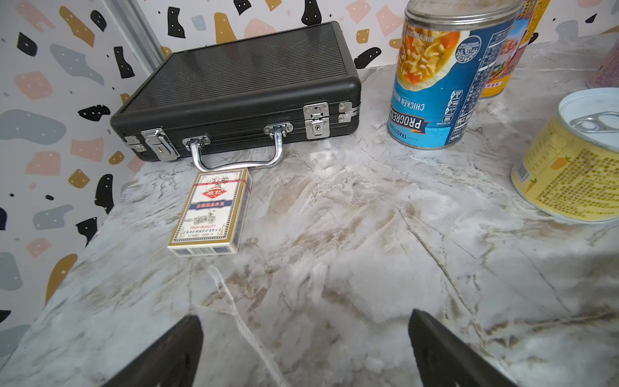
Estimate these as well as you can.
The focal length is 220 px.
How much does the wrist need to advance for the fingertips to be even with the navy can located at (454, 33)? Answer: 5.5 inches
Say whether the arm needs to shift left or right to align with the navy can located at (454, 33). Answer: Right
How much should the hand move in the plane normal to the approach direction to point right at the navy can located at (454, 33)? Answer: 4.4 inches right, then 4.7 inches up
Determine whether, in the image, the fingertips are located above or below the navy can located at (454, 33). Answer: Below
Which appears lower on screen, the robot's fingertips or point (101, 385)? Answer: Point (101, 385)
